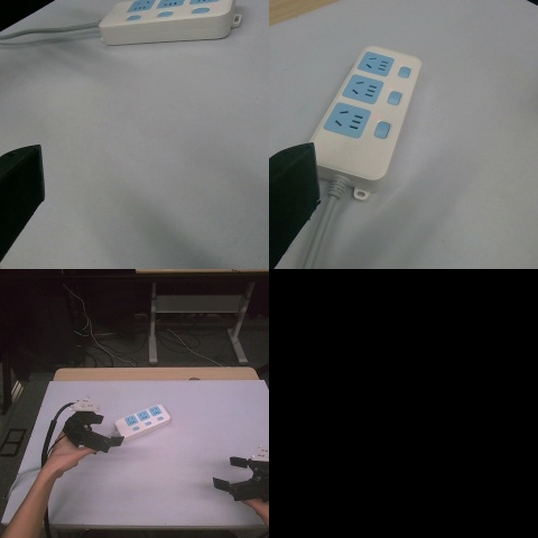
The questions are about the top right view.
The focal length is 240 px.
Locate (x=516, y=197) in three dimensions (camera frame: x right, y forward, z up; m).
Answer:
(0.112, 0.236, -0.063)

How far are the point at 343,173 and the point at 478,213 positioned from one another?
0.127 m

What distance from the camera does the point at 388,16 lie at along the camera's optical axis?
385 mm

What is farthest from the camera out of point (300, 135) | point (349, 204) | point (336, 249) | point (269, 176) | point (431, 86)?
point (431, 86)

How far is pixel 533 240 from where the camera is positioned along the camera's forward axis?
21.4 centimetres

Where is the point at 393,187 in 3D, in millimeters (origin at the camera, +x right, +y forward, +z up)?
(-9, 227, -49)

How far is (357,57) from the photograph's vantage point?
0.320m

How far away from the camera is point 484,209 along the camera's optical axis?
22.6 cm

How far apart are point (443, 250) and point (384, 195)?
0.223ft

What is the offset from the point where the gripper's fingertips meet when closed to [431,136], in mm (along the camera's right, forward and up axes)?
(16, 153, 6)

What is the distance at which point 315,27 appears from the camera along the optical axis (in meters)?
0.344

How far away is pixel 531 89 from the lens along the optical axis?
33.3 centimetres

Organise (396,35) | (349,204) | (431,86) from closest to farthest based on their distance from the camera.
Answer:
1. (349,204)
2. (431,86)
3. (396,35)

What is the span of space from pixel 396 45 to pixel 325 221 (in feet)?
0.828

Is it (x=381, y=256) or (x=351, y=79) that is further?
(x=351, y=79)

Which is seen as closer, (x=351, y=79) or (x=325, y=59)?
(x=351, y=79)

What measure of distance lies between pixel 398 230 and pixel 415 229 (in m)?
0.015

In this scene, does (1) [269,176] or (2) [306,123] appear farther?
(2) [306,123]

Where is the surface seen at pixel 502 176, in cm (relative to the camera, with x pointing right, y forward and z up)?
(10.3, 24.8, -4.4)

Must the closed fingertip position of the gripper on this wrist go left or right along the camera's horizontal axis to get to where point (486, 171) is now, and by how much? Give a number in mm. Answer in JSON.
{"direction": "right", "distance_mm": 72}

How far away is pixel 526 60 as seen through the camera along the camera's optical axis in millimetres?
368

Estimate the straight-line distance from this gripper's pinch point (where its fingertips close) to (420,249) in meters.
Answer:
0.123

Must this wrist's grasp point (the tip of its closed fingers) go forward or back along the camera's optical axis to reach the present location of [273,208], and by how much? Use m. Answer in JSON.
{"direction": "back", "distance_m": 0.048}

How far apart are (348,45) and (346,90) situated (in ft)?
0.380

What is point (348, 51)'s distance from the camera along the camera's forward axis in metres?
0.324

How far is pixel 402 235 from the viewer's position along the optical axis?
204mm

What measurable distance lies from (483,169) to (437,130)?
0.065m
